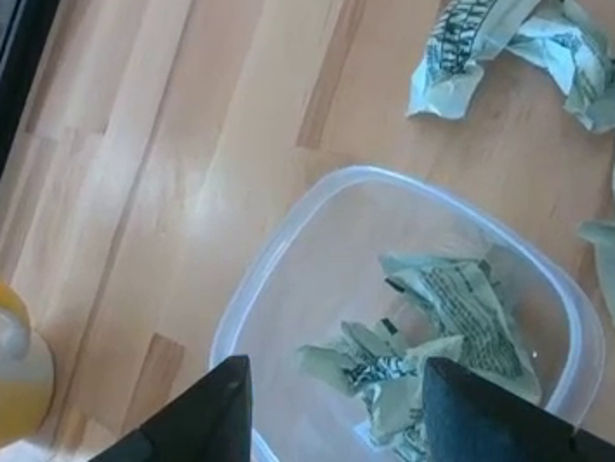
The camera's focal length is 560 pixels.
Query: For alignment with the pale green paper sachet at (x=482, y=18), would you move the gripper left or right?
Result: From what I can see, right.
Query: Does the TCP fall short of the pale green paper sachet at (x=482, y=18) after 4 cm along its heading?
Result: Yes
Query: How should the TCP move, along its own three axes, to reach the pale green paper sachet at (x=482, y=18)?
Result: The gripper should go 5.1 cm to the right, 7.4 cm up and 9.9 cm forward.
